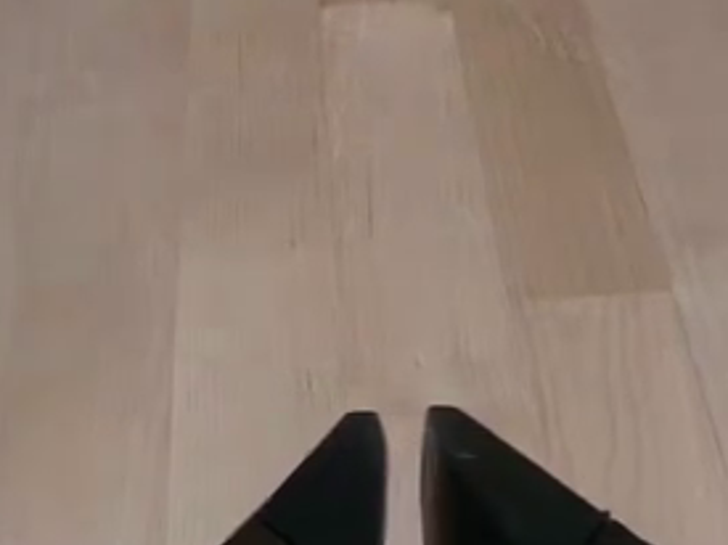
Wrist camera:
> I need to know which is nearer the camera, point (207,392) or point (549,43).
point (207,392)
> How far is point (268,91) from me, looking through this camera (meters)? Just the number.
0.293
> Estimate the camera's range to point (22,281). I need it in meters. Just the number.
0.249
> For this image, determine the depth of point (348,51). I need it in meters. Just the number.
0.304
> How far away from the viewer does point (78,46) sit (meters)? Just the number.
0.306
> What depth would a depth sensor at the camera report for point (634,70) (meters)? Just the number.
0.298
